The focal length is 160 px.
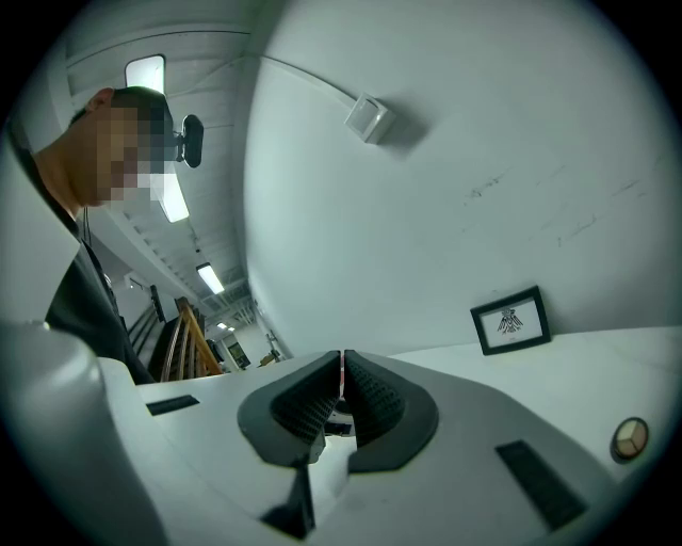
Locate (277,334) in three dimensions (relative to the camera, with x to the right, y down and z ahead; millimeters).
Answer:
(-1230, 1223, 3008)

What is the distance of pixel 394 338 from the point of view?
551 millimetres

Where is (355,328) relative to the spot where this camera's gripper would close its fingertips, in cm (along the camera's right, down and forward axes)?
(8.3, 20.7, 62.0)

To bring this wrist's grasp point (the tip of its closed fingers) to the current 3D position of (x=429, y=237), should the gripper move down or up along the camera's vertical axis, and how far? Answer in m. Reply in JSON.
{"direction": "up", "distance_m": 0.134}

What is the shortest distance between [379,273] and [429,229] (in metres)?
0.204

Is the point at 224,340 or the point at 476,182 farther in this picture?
the point at 224,340

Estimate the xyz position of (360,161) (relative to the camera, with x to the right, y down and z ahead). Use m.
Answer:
(0.056, -0.290, 0.368)

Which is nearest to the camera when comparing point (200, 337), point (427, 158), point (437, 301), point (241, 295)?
point (427, 158)

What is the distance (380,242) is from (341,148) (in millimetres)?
290

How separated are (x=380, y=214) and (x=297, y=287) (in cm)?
80.2

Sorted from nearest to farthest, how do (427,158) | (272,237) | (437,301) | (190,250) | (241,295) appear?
(427,158)
(437,301)
(272,237)
(190,250)
(241,295)

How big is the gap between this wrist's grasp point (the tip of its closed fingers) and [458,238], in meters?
0.334

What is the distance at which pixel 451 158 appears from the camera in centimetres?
22.8

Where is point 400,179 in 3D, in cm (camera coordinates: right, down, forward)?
(13.8, -21.1, 32.2)

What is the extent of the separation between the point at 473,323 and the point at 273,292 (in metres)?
1.740

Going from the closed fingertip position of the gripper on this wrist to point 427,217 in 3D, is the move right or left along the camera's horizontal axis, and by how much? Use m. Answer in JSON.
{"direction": "right", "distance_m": 0.200}

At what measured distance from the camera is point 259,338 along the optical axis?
4.529m

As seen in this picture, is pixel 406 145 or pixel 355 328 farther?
pixel 355 328

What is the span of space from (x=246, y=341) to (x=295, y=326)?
3868 mm

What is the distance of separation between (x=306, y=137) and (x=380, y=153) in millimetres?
309

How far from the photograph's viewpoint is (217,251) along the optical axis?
2.263 m

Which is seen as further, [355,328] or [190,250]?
[190,250]

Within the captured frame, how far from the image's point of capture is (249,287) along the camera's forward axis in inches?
136.68

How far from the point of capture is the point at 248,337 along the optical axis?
4.376 meters

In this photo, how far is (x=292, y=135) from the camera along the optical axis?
1.621 feet

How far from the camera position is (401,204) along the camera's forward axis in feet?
1.138

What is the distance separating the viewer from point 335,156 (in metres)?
0.413
